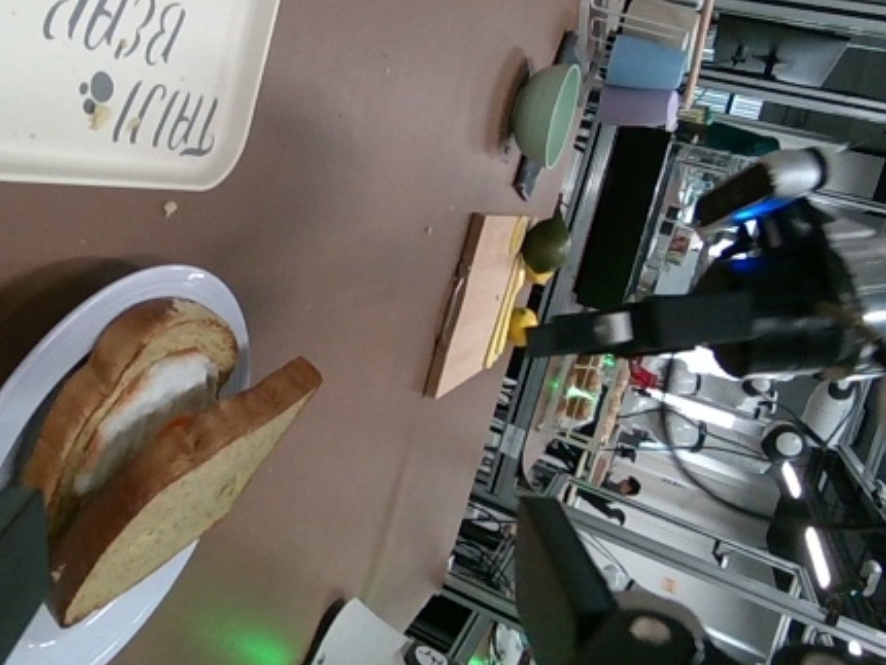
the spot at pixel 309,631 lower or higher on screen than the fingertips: Lower
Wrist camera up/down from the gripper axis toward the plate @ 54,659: Down
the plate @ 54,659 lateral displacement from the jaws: 12 centimeters to the left
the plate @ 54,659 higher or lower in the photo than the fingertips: Lower
